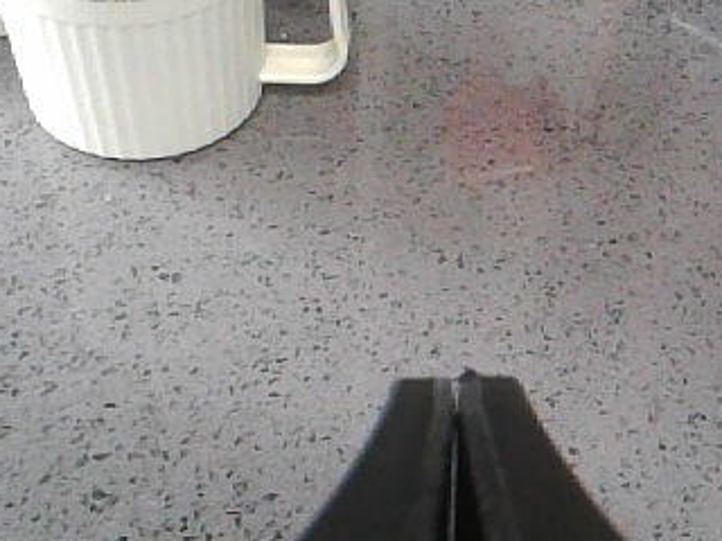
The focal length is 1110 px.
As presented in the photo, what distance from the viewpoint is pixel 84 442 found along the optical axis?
0.280m

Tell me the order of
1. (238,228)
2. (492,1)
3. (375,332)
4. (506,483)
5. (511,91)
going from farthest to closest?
(492,1)
(511,91)
(238,228)
(375,332)
(506,483)

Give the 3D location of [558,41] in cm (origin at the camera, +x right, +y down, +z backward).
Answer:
(7.1, -8.3, -39.4)

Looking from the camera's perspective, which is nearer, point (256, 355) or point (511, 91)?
point (256, 355)

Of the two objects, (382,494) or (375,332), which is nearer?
(382,494)

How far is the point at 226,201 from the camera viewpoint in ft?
1.104

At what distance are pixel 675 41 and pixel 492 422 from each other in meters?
0.328

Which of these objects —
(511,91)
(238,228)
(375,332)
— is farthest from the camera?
(511,91)

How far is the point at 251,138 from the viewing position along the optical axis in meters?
0.355

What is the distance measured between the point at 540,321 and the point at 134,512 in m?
0.116

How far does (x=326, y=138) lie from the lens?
35.6 centimetres

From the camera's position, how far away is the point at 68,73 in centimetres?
32.3

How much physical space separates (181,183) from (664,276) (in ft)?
0.482

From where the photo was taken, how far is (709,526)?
262 mm

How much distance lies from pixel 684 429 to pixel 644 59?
159 mm

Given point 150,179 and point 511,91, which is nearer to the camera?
point 150,179

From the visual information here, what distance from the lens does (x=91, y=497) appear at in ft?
0.885

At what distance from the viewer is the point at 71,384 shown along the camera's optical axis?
0.291 m

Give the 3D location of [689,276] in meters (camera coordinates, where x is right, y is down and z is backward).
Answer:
(0.095, 0.002, -0.317)

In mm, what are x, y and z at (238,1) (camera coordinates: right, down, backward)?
(-36, -79, -324)

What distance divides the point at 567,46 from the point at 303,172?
11.5 centimetres

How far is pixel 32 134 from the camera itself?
356mm

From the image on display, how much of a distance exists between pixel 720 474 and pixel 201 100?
18.1 centimetres
